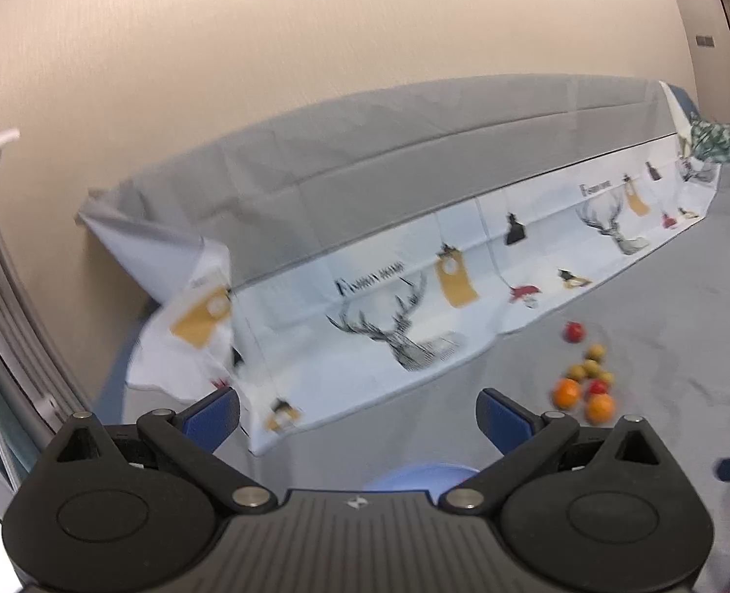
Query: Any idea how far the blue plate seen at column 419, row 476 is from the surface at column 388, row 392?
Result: 176 mm.
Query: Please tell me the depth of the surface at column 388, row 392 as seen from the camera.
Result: 531 mm.
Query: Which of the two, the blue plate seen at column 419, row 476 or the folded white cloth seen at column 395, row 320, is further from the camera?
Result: The folded white cloth.
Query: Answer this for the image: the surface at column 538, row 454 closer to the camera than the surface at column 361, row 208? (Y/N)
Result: Y.
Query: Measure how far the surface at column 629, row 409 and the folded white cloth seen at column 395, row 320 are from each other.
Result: 426 mm.
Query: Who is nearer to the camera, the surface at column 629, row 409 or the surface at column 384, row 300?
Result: The surface at column 629, row 409.
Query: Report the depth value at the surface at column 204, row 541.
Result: 44 mm.
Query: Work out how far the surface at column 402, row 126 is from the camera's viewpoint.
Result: 601 mm.
